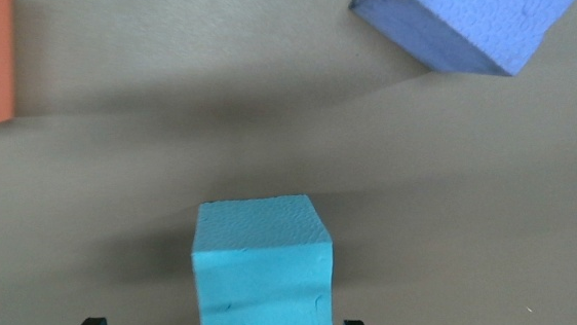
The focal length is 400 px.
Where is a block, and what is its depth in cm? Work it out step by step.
Position in the image: (263, 251)
Edges: (196, 286), (330, 275)
Span in pixels = √((330 - 196)² + (286 - 275)²) = 134 px
Physical span ≈ 5.8 cm
Distance from the camera = focal length · physical span / span in pixels = 400 · 5.8 / 134 = 17.3 cm
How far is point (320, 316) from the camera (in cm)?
17.6
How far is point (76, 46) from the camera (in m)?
0.19
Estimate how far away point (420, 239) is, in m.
0.24
